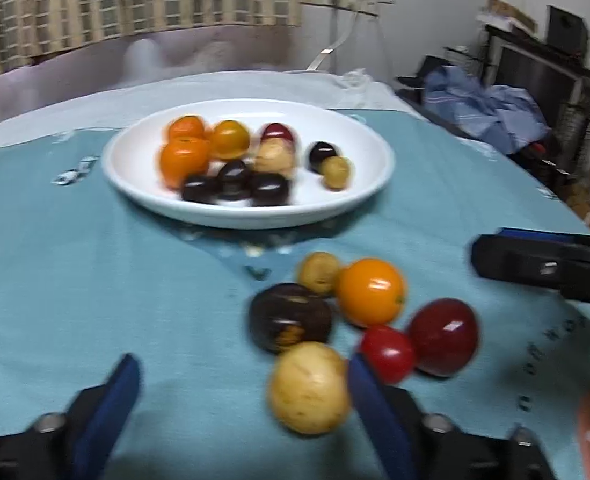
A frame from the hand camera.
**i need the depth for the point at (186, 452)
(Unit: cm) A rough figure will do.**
about 11 centimetres

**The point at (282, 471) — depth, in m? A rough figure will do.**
about 0.11 metres

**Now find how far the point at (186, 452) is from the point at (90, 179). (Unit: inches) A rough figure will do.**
about 10 inches

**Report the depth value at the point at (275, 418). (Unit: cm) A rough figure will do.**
about 13 centimetres

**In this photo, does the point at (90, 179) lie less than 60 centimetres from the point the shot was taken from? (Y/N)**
Y

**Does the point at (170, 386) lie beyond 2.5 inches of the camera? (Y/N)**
Y

